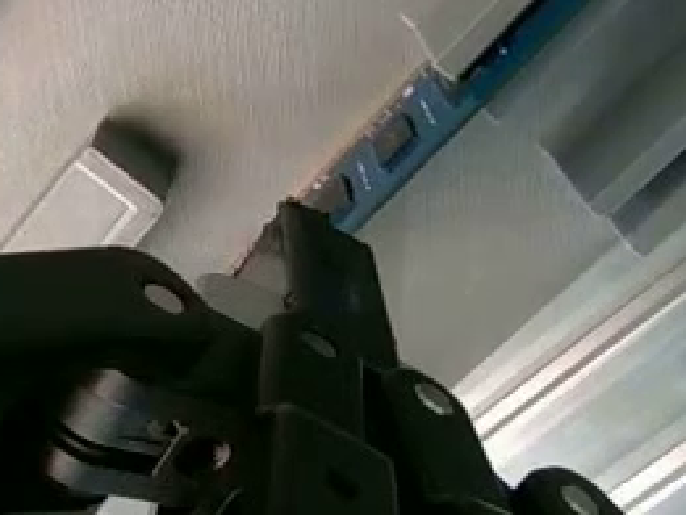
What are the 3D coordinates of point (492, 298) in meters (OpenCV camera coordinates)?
(0.029, 0.008, 0.211)

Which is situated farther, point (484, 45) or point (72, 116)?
point (72, 116)

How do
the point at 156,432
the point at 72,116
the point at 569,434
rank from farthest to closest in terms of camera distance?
the point at 569,434 > the point at 72,116 > the point at 156,432

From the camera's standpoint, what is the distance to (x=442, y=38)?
170mm

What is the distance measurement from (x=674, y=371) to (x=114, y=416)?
150 millimetres

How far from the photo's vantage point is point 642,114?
0.182 metres

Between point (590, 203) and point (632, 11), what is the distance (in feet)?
0.119

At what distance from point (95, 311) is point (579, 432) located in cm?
14.8

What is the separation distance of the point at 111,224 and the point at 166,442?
8.2 cm

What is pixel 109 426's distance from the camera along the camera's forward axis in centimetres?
10.9

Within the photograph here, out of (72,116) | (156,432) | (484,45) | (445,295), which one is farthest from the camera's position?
(445,295)

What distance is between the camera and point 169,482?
0.113 metres

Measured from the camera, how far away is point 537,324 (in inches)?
8.59

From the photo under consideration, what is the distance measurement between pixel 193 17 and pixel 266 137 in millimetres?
25

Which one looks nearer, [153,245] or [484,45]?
[484,45]

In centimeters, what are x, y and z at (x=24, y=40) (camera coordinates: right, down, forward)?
(-5.6, -3.8, 18.2)

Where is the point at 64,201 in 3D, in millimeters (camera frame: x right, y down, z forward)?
(-50, -10, 185)

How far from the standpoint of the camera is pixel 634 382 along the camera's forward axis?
226mm

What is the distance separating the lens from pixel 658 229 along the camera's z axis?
18.0 cm

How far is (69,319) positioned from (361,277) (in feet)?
0.187

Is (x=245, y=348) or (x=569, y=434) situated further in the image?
(x=569, y=434)

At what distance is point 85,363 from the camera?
105 millimetres

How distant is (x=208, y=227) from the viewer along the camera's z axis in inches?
7.87
